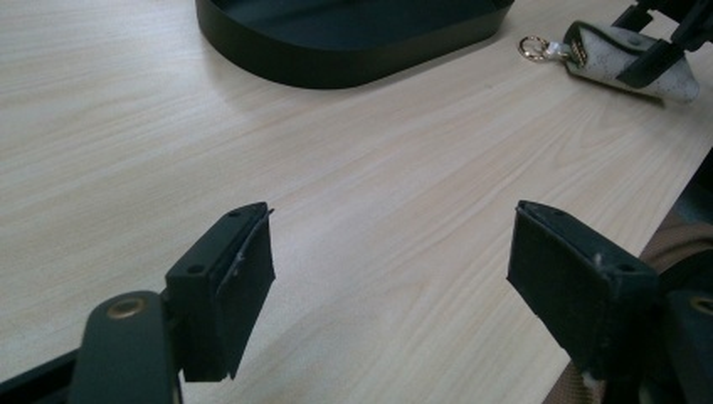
I'd like to know the distance between the surface at (295,175) and the pouch near (626,64). Round it. Around 0.30 meters.
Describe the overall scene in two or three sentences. A pale wood-grain table is seen from a gripper whose two dark jaws are open in the foreground. A black tray with rounded corners sits at the top of the view, and at the upper right another dark gripper is at a small light-coloured pouch with a metal ring.
Give me the range from the camera to the surface at (52,53). Round it. Around 0.20 meters.
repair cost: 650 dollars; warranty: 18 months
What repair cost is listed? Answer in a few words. 650 dollars
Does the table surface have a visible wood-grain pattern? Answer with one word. Yes
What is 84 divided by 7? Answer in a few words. It is 12
I want to know how far the pouch near (626,64) is from the camera. Round it. Around 0.31 meters.
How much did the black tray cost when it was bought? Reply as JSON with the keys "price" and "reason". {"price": null, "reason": "The photo doesn't show what the tray cost, so I can't tell."}
So how far away from us is the surface at (152,167) in this picture? Round it. Around 0.18 meters.
